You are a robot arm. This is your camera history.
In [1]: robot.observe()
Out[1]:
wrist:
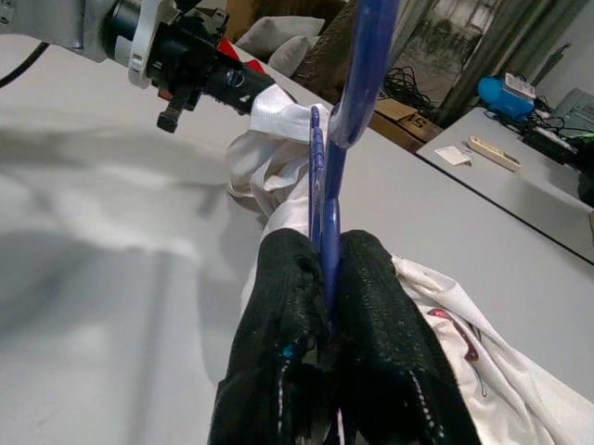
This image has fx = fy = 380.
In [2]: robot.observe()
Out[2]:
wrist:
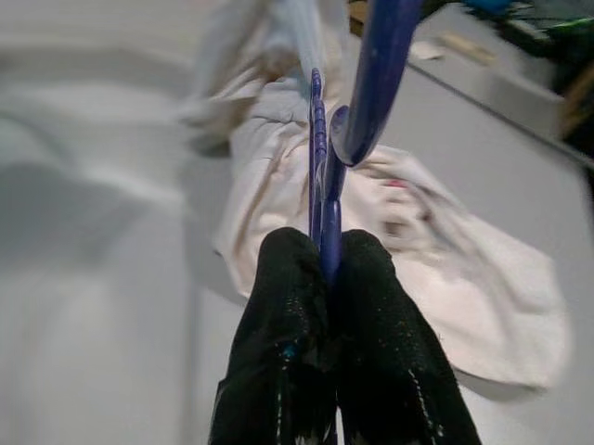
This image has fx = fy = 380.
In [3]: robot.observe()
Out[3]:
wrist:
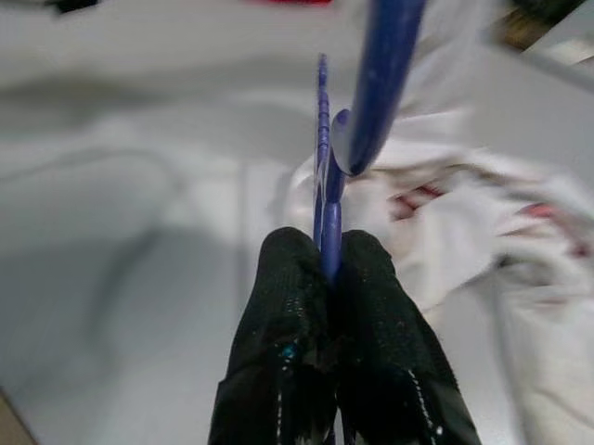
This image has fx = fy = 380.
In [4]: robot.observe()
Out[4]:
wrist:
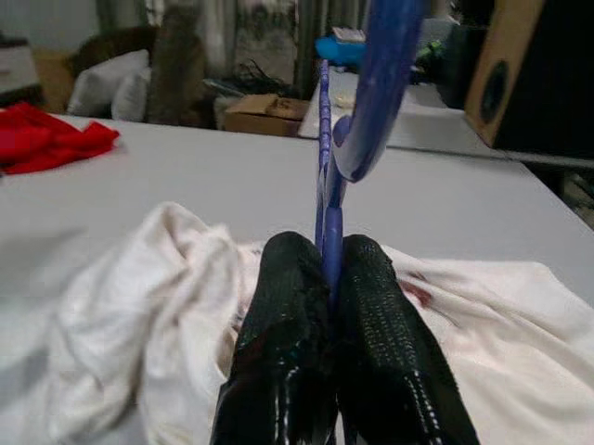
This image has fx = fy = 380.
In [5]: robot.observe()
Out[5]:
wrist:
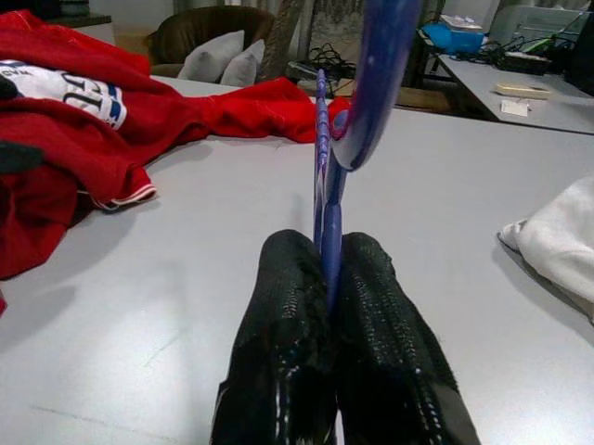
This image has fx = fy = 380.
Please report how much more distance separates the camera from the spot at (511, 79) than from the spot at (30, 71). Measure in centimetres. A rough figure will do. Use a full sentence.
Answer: Subtracting the depth of the spot at (30, 71) from that of the spot at (511, 79) gives 69 cm.
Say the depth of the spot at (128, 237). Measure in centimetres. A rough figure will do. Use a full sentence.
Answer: The distance between the lens and the spot at (128, 237) is 31 cm.
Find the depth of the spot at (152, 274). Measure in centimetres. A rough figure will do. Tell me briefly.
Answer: The spot at (152, 274) is at a depth of 28 cm.
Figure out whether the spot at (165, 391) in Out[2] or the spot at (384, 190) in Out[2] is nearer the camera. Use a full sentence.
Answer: Comparing the spot at (384, 190) in Out[2] and the spot at (165, 391) in Out[2], the smaller distance from the camera belongs to the spot at (165, 391) in Out[2].
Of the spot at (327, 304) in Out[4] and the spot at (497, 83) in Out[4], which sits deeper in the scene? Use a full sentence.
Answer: From the camera's viewpoint, the farther of the spot at (327, 304) in Out[4] and the spot at (497, 83) in Out[4] is the spot at (497, 83) in Out[4].
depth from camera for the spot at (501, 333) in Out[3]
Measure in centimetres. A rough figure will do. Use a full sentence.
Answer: From the lens, the spot at (501, 333) in Out[3] is about 22 cm away.
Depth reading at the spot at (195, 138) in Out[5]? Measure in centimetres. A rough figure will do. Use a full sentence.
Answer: The spot at (195, 138) in Out[5] appears at a camera distance of 48 cm.
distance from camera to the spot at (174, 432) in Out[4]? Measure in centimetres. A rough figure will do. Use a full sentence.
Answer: In camera coordinates, the spot at (174, 432) in Out[4] has a depth of 21 cm.
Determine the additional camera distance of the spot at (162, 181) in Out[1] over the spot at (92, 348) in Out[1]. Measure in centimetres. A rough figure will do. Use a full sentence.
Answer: From the camera, the spot at (162, 181) in Out[1] is more distant than the spot at (92, 348) in Out[1] by 14 cm.
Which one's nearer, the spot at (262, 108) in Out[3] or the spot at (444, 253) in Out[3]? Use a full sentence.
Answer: When the spot at (262, 108) in Out[3] and the spot at (444, 253) in Out[3] are compared by distance to the camera, the closer is the spot at (444, 253) in Out[3].
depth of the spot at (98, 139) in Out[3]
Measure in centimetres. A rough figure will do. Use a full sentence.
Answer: Along the camera's viewing axis, the spot at (98, 139) in Out[3] is 28 cm out.
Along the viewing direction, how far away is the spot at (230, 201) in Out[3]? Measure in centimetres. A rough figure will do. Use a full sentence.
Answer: The estimated depth of the spot at (230, 201) in Out[3] from the camera is 26 cm.
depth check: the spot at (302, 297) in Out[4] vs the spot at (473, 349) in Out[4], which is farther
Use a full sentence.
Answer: Looking at the spot at (302, 297) in Out[4] and the spot at (473, 349) in Out[4], the one further back is the spot at (473, 349) in Out[4].
